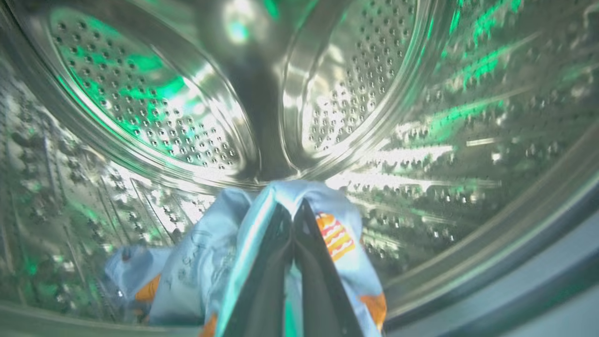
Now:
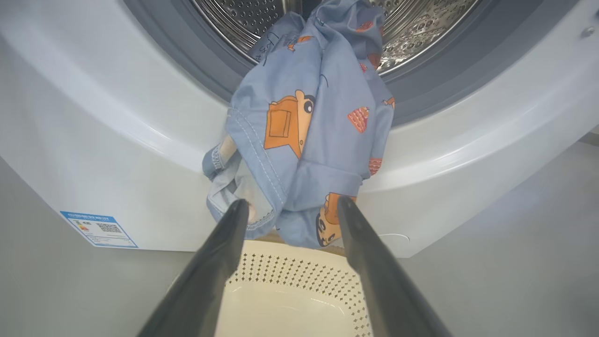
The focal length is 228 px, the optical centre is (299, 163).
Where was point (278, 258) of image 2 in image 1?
out of view
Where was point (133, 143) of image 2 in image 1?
out of view
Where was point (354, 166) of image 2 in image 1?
out of view
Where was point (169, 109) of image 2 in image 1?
out of view
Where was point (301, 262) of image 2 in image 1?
out of view
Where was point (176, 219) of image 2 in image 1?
out of view
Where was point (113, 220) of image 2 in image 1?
out of view
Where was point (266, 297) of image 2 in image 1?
out of view
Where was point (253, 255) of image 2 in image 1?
out of view
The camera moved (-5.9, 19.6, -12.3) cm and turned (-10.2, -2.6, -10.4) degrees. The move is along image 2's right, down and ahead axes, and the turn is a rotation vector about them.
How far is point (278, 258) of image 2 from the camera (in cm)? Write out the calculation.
Same point in image 1: out of view, so can't triangulate
Depth by eye ≈ 34.7 cm
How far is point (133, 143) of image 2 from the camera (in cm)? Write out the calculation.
Same point in image 1: out of view, so can't triangulate
Depth by eye ≈ 19.6 cm
